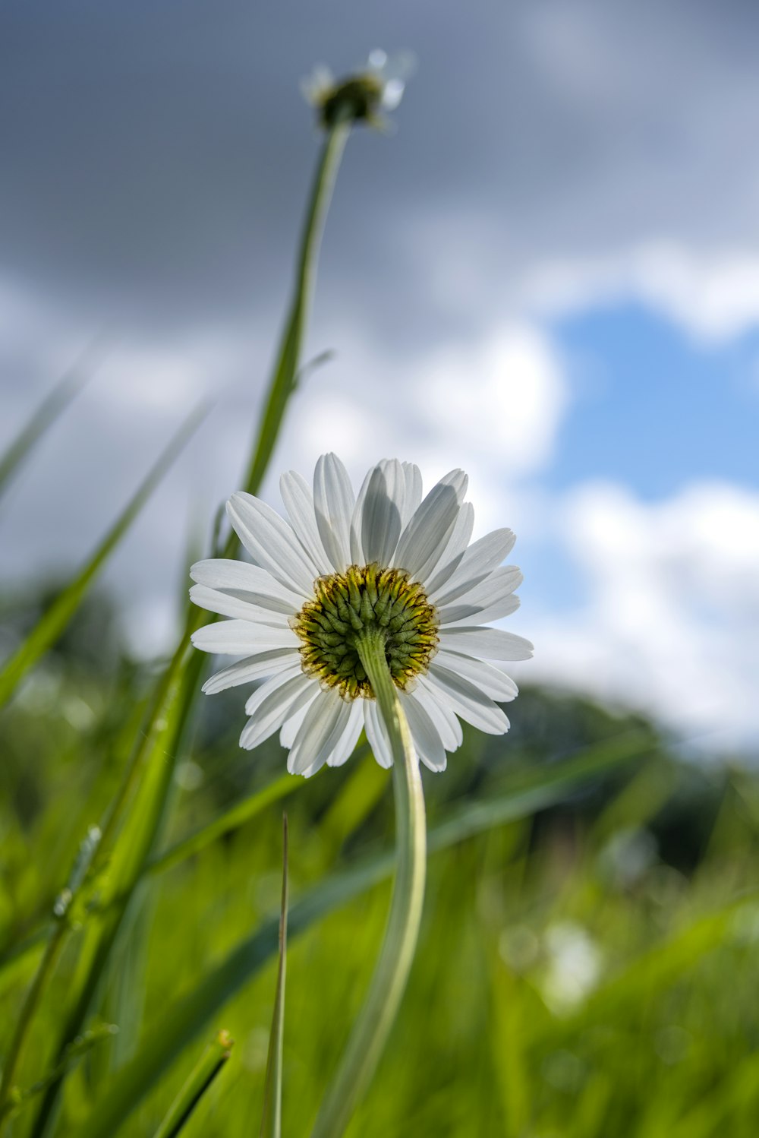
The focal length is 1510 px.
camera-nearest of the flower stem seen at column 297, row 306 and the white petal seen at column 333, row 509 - the white petal
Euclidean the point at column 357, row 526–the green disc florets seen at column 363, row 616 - 1.7 centimeters
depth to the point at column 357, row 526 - 20.2 centimeters
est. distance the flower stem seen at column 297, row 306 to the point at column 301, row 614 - 12.2 centimeters
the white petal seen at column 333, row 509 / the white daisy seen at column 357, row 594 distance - 1.6 centimeters
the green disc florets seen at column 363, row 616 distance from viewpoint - 21.3 centimeters
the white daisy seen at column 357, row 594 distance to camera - 21.1 centimeters
